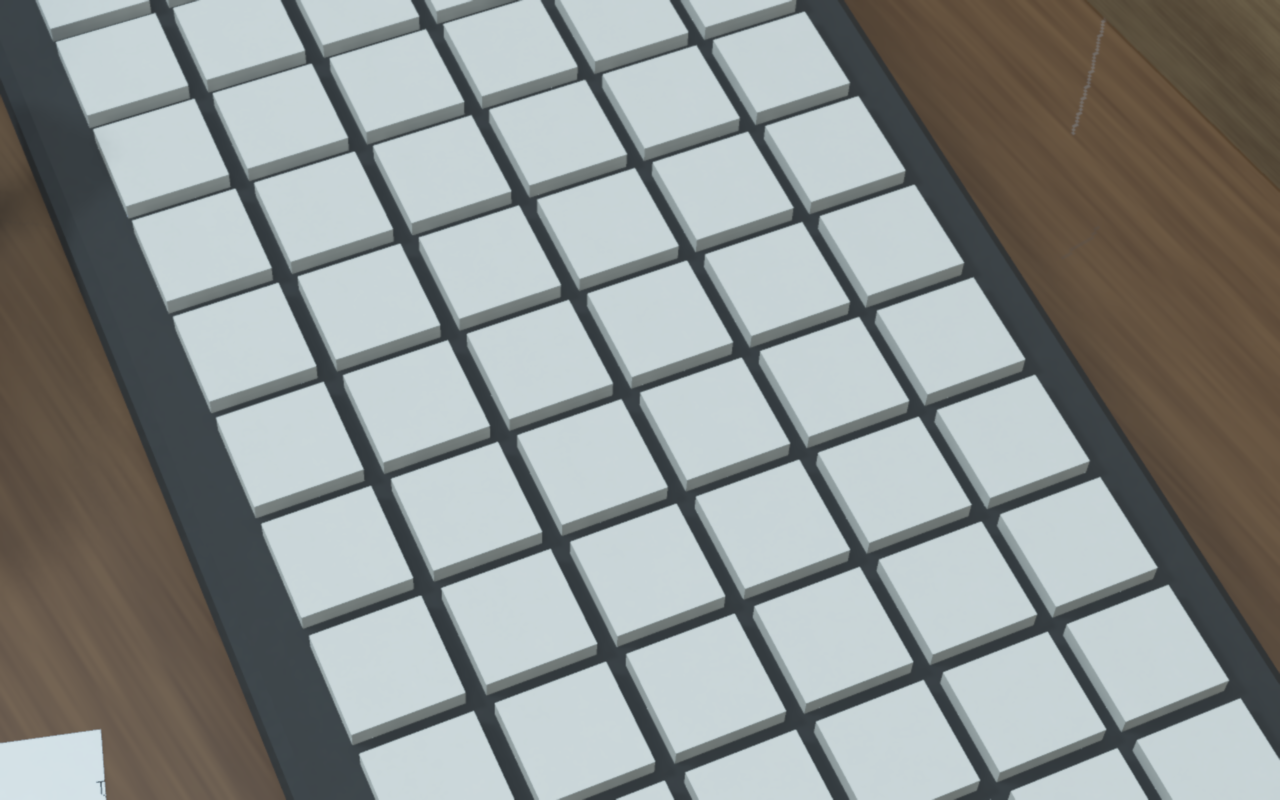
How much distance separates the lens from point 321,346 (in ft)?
1.263

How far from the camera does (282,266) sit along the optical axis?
393 mm

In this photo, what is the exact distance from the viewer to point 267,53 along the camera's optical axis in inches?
16.23

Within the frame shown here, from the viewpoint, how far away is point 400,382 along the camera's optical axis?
378mm

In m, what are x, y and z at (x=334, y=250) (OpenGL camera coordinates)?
(-0.045, 0.022, -0.392)

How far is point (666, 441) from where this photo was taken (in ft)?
1.229

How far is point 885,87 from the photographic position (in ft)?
1.369

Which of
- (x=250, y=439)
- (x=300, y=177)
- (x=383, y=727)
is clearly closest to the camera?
(x=383, y=727)

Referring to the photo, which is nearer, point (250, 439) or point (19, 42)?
point (250, 439)

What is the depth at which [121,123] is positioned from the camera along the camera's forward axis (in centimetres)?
40.3

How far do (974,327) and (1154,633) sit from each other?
0.180 feet

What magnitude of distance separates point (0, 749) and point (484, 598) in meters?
0.069

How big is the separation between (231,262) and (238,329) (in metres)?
0.012

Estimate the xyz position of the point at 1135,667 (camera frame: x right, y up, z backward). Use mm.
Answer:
(67, -36, -357)

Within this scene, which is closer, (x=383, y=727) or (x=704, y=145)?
(x=383, y=727)

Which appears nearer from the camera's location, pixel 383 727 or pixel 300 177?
pixel 383 727

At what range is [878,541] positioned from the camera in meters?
0.367

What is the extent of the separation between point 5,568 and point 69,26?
3.55 inches

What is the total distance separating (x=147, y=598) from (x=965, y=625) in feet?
0.378

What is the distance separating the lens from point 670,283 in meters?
0.390

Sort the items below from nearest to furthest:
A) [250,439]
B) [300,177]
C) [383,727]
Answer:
1. [383,727]
2. [250,439]
3. [300,177]

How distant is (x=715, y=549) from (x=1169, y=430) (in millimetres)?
78

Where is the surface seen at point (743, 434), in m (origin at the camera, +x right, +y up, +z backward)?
(0.015, -0.005, -0.376)
